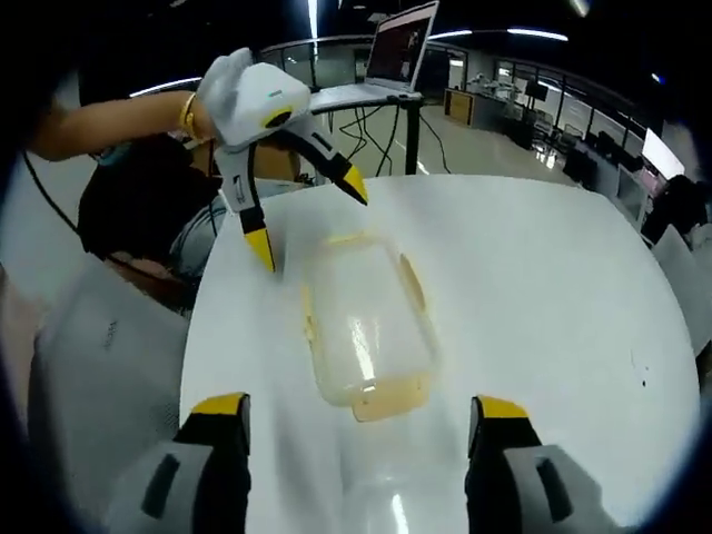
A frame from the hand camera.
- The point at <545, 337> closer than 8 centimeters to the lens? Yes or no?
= no
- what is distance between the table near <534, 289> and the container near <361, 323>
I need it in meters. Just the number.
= 0.217
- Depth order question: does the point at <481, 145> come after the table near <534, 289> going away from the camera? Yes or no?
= yes
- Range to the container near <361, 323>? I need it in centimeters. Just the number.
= 22.0
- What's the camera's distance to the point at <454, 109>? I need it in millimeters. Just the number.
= 3018
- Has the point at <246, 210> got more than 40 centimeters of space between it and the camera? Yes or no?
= no
